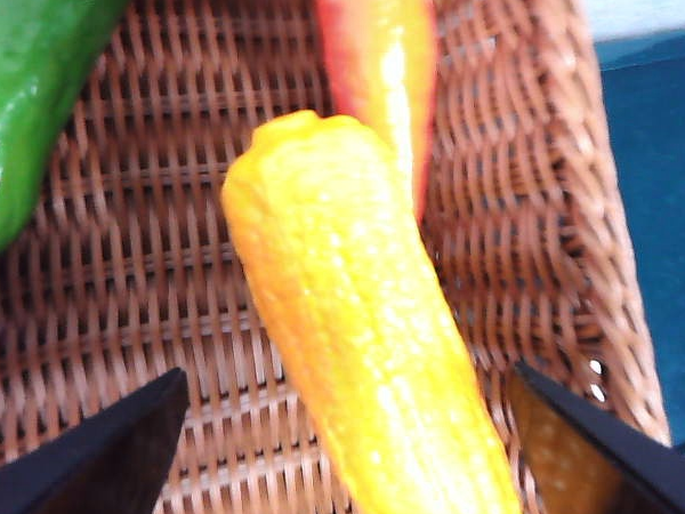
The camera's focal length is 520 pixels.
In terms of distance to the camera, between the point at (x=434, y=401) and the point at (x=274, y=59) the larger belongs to the point at (x=274, y=59).
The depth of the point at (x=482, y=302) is 15.2cm.
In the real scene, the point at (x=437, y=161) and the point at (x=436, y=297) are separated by 5.0cm, point to point.
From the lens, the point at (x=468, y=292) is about 15.5cm away.
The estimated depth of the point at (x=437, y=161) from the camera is 16.0cm.
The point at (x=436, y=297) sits 13.1cm from the camera.
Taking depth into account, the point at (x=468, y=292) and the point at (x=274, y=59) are 9.6cm apart.
